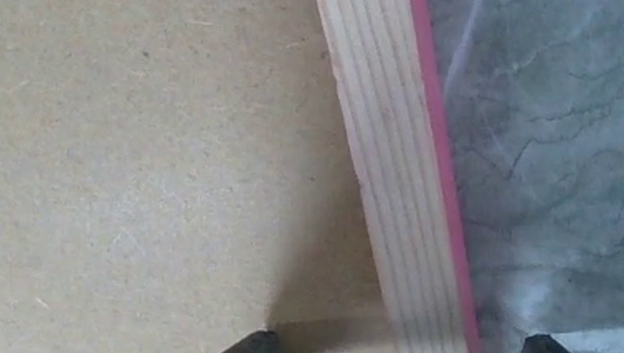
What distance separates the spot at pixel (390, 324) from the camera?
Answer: The spot at pixel (390, 324) sits about 137 mm away.
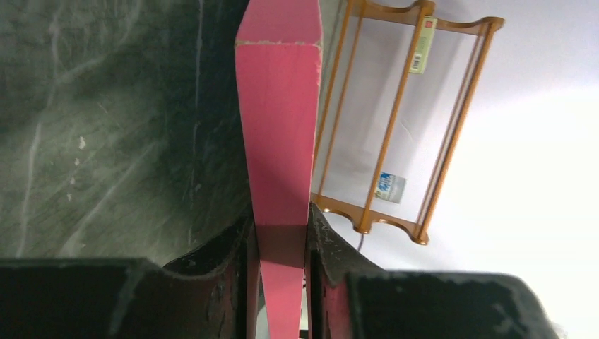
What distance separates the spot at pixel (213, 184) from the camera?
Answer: The spot at pixel (213, 184) sits about 315 mm away.
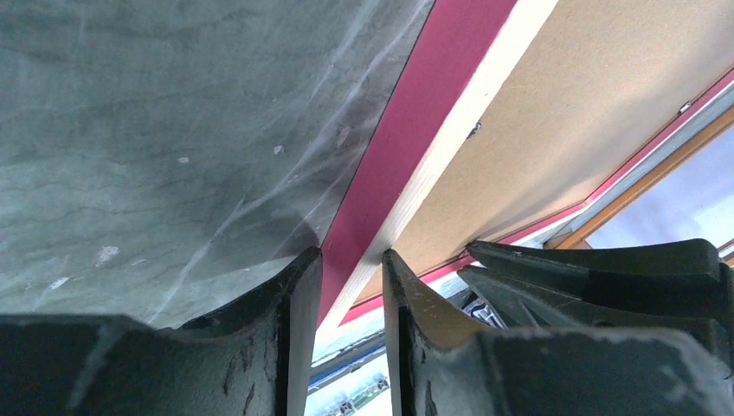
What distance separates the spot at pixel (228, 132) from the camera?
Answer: The spot at pixel (228, 132) sits about 84 mm away.
